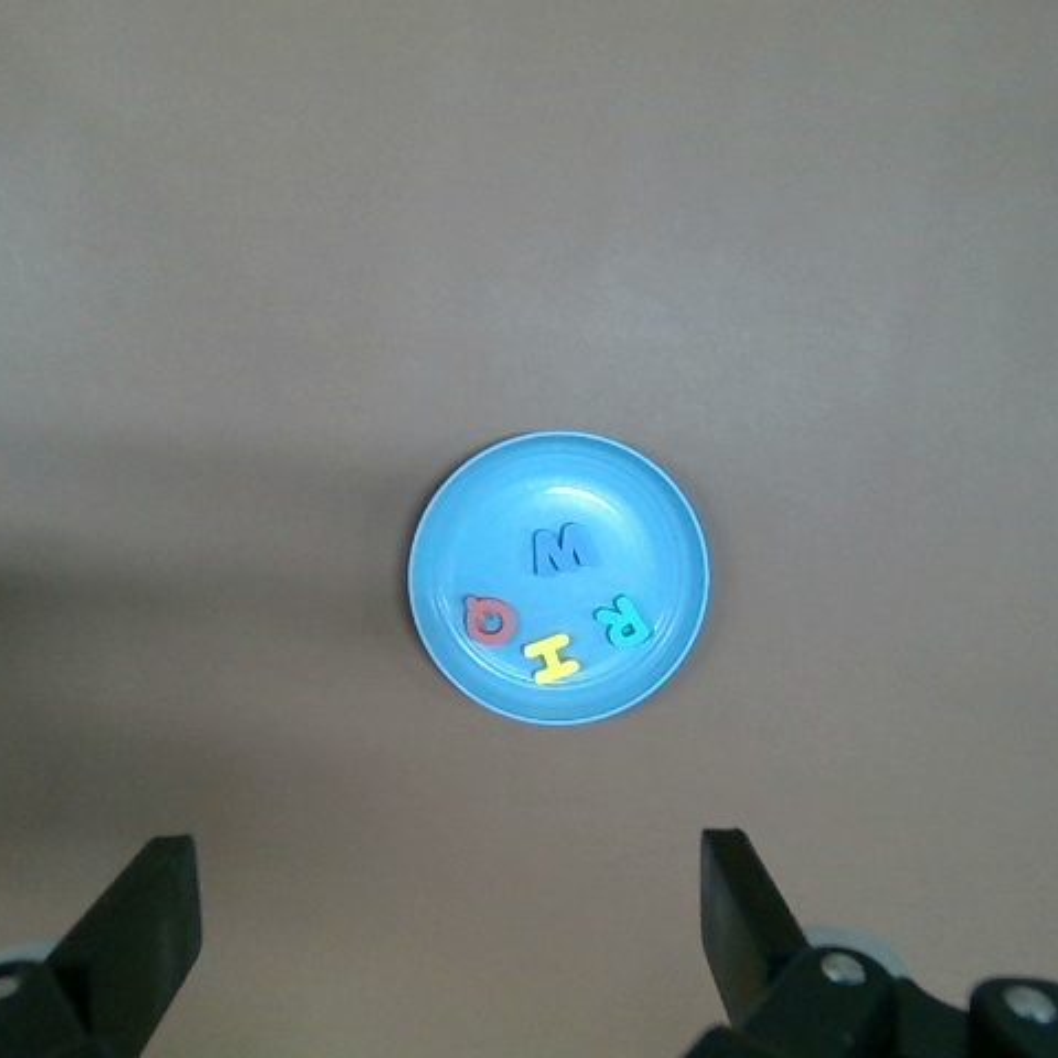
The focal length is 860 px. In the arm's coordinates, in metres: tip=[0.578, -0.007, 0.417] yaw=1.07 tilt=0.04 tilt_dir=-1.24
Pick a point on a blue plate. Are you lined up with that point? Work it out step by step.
Blue plate: pixel (558, 556)
Spot straight below the gripper: (500, 533)
Gap right in the picture ≈ 0.039 m
Gap up in the picture ≈ -0.015 m
Picture right, in the arm's axes = (cos(yaw), sin(yaw)) = (cos(1.07), sin(1.07)) = (0.480, 0.877)
Picture up, in the arm's axes = (-sin(yaw), cos(yaw)) = (-0.877, 0.480)
Move = gap right × picture right + gap up × picture up = 0.039 × (0.480, 0.877) + (-0.015) × (-0.877, 0.480) = (0.032, 0.027) m
New position = tip + move = (0.578, -0.007) + (0.032, 0.027) = (0.610, 0.020) m
Length of the move = √(0.032² + 0.027²) = 0.042 m
Lined up (within 0.02 m)? 0.042 ≥ 0.02, so no
